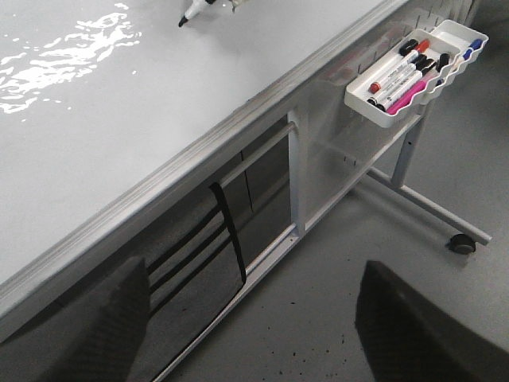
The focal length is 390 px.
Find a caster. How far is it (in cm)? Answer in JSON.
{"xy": [462, 244], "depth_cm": 111.7}
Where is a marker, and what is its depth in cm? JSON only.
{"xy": [386, 79], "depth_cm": 59.1}
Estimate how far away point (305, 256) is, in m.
1.18
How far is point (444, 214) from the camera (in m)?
1.12
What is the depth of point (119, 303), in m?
0.09
